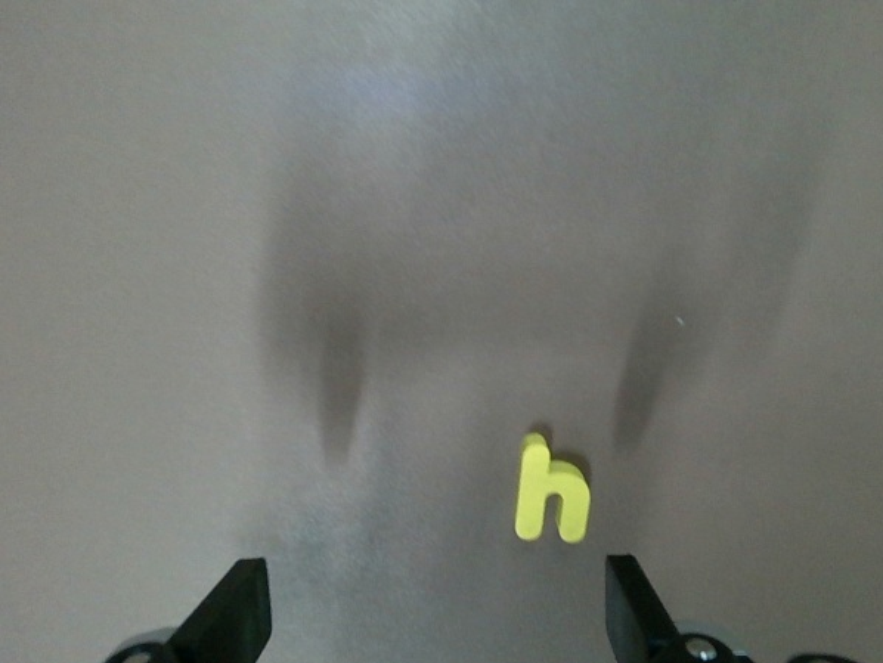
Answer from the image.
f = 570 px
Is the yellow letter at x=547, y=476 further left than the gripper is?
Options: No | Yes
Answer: No
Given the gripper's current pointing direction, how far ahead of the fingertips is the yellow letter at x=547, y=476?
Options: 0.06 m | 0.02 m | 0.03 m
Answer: 0.02 m
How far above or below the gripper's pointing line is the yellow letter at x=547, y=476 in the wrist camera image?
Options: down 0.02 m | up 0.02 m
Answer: up 0.02 m
